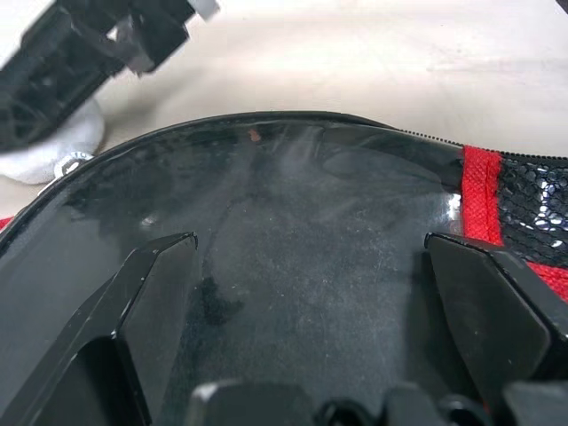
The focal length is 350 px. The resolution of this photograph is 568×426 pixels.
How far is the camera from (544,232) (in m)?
0.10

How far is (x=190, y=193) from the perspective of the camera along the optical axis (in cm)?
13.7

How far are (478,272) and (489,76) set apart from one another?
0.18 metres

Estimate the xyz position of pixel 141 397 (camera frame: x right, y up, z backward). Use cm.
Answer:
(-2.6, -3.4, -6.3)

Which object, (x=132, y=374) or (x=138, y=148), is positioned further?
(x=138, y=148)

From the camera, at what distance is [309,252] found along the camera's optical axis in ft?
0.36

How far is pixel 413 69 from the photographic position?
0.22 m

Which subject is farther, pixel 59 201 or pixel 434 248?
pixel 59 201

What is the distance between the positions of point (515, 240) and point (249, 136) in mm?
104

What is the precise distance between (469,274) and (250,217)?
0.07 m

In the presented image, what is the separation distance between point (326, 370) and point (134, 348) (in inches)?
1.88

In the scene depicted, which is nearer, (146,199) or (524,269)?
(524,269)

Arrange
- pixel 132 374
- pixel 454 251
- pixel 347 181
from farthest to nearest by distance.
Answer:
pixel 347 181 → pixel 454 251 → pixel 132 374

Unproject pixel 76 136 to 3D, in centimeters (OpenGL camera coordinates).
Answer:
(-10.4, 3.8, -17.4)

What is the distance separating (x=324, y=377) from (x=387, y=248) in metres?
0.04

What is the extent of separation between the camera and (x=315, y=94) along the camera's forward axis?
0.692 feet

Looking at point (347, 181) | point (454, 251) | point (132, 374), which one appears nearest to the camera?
point (132, 374)

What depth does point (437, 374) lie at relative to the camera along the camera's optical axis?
0.08 metres

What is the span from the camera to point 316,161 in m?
0.14

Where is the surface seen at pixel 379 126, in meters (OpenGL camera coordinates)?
(0.039, 0.036, -0.147)

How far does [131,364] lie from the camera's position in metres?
0.06

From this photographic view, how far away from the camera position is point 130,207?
13.6cm

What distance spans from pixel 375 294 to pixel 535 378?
4.2 cm
